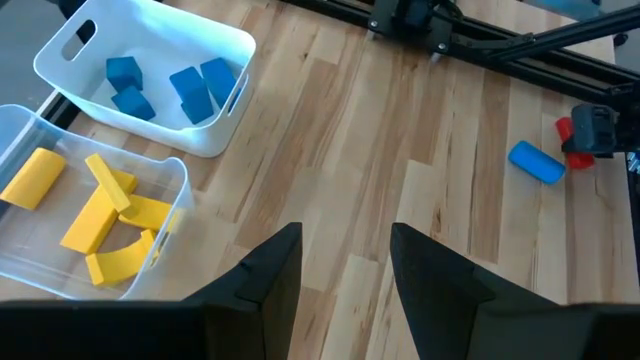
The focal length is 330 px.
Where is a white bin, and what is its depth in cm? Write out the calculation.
Position in the image: (38, 263)
Edges: (52, 292), (100, 144)
Span in pixels = sqrt((100 - 52)**2 + (292 - 144)**2) = 156 px
True span ~ 16.4 cm
Distance = focal length * true span / span in pixels = 330 * 16.4 / 156 = 34.7 cm
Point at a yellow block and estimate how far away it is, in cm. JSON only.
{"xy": [27, 188], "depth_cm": 32.5}
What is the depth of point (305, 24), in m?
0.491
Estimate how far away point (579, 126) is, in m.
0.386
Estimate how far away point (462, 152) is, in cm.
43.8
